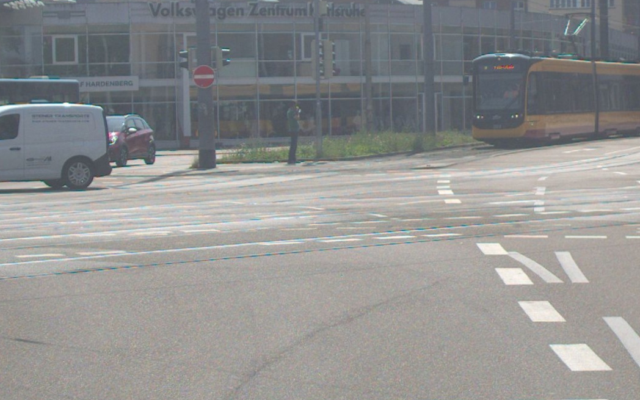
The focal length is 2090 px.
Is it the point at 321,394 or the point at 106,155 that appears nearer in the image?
the point at 321,394

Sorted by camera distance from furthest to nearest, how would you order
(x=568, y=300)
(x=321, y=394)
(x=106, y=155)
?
(x=106, y=155), (x=568, y=300), (x=321, y=394)

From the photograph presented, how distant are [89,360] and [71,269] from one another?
6.95 metres

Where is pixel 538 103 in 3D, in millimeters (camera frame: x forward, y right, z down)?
(75493, 7897, -3455)

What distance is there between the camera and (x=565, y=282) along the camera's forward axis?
18721mm

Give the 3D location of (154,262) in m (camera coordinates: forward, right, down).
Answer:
(20.68, -1.63, 0.62)

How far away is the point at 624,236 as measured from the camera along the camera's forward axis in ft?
77.8

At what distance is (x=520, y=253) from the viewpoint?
2148cm

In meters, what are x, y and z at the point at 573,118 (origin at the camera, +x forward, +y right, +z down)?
(78.39, 9.50, -3.03)

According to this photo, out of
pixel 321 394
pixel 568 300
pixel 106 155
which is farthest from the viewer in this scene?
pixel 106 155

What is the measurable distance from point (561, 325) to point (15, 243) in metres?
10.5

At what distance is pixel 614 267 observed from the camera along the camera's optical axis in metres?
19.7

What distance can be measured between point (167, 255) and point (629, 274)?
488 cm

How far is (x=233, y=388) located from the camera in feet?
39.3

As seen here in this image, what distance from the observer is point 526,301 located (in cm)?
1725

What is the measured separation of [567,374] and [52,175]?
31.4m

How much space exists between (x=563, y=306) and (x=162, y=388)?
559cm

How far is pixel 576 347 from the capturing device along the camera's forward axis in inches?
552

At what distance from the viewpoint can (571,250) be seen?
22037 mm

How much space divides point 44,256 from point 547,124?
54853 mm

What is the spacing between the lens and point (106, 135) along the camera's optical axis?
143ft
